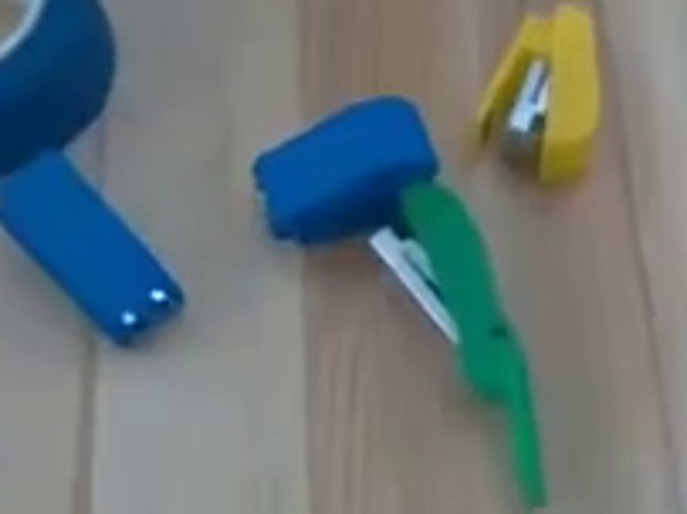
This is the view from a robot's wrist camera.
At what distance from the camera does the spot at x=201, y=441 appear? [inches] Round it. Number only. 9
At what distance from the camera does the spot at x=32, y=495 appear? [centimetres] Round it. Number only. 24
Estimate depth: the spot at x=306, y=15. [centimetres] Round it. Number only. 29
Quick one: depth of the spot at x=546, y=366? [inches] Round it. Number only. 10
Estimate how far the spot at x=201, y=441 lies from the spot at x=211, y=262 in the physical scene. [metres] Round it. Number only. 0.04
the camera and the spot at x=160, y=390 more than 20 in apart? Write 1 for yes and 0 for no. 0
